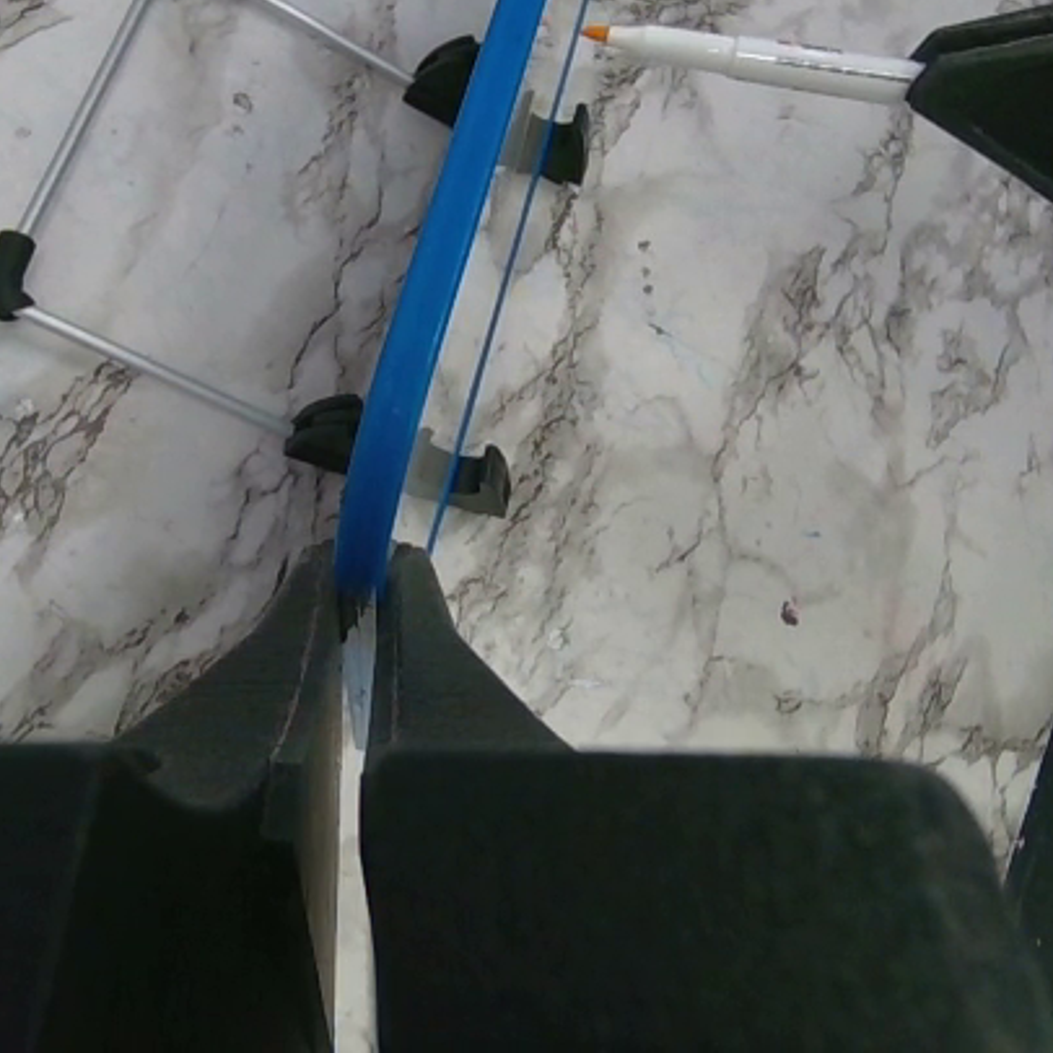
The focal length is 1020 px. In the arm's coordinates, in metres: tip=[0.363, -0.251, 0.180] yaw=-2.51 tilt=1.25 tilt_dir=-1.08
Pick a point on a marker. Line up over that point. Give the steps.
Marker: at (761, 60)
Spot straight below the gripper: (166, 685)
Error right in the image: about 0.096 m
Error up in the image: about 0.129 m
Image right, in the arm's axes = (cos(yaw), sin(yaw)) = (cos(-2.51), sin(-2.51)) = (-0.807, -0.590)
Image up, in the arm's axes = (-sin(yaw), cos(yaw)) = (0.590, -0.807)
Move = error right * image right + error up * image up = 0.096 * (-0.807, -0.590) + 0.129 * (0.590, -0.807) = (-0.001, -0.161) m
New position = tip + move = (0.363, -0.251) + (-0.001, -0.161) = (0.362, -0.412) m
Distance to move = sqrt((-0.001)^2 + (-0.161)^2) = 0.161 m
Already lined up (within 0.02 m)? 0.161 >= 0.02, so no
